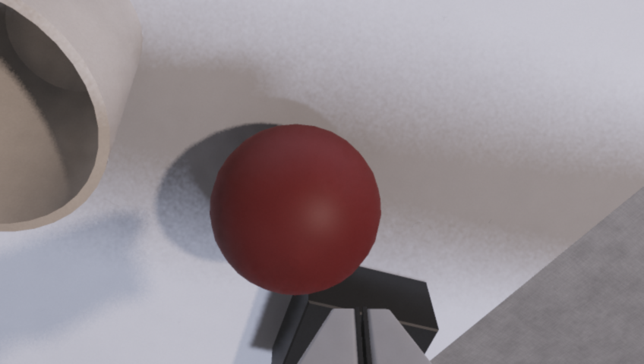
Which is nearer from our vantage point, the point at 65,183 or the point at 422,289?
the point at 65,183

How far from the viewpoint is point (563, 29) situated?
22.2 cm

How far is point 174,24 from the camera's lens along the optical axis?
218 mm

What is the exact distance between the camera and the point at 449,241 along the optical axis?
27.4cm

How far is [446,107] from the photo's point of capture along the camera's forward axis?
23.8cm

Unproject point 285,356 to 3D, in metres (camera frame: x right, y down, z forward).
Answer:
(-0.017, 0.082, 0.265)

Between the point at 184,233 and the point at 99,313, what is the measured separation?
71 millimetres

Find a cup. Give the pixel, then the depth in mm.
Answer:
(60, 101), 219 mm

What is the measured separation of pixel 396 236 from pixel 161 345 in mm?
142

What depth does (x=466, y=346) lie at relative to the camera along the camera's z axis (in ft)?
3.92

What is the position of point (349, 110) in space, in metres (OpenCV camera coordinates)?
(0.012, -0.030, 0.238)

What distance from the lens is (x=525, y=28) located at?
221 millimetres

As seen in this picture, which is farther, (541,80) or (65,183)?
(541,80)

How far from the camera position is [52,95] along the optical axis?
0.725ft

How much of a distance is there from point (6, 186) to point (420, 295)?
184 millimetres

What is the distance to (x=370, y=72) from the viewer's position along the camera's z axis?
9.03 inches

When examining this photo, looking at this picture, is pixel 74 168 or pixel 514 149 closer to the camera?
pixel 74 168

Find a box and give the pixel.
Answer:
(349, 295)

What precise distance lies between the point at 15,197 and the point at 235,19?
10.1 cm

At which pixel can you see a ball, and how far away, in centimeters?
(295, 209), 18.9 centimeters
